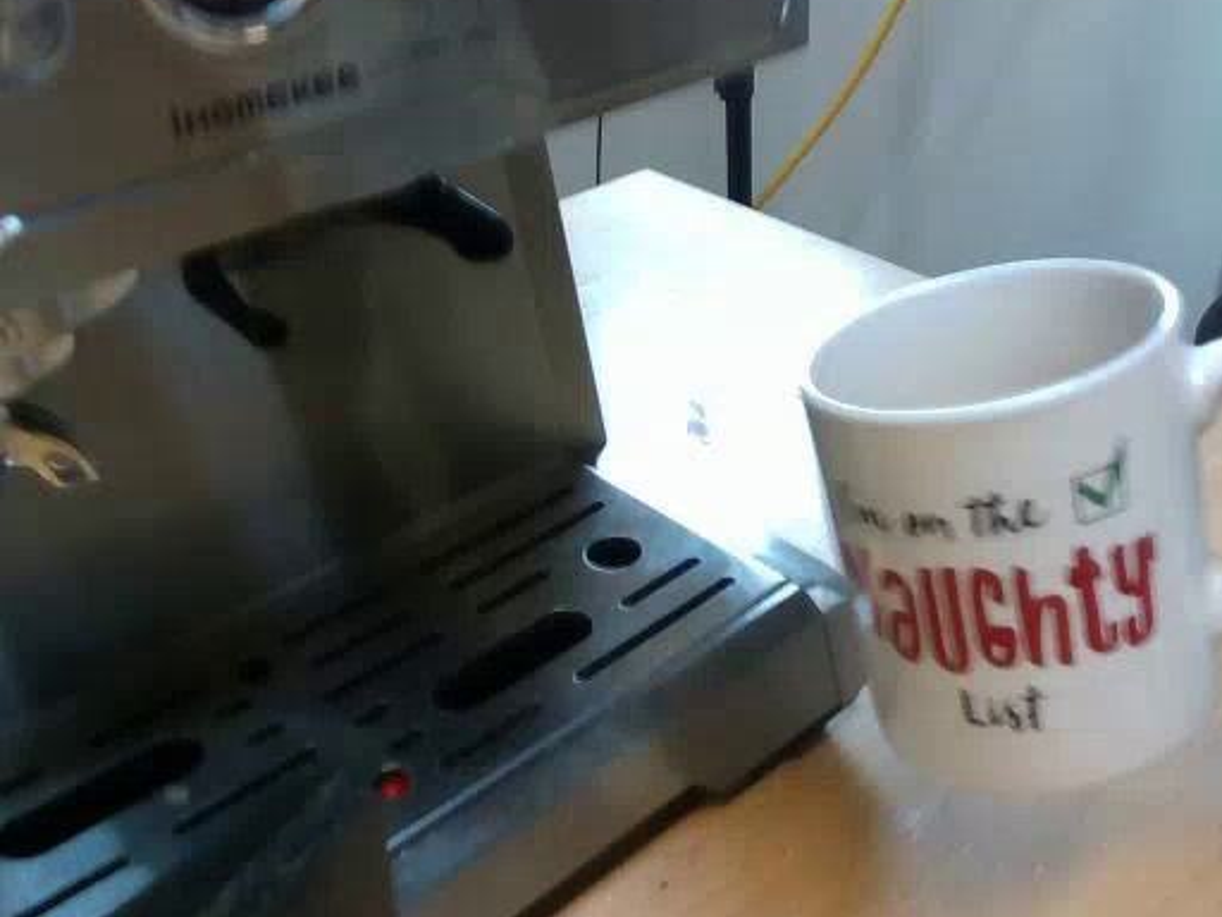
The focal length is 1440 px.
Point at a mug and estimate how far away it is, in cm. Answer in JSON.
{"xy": [1015, 524], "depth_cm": 27.7}
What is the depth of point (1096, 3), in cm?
128.5
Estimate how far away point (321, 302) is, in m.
0.422
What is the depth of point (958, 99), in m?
1.430
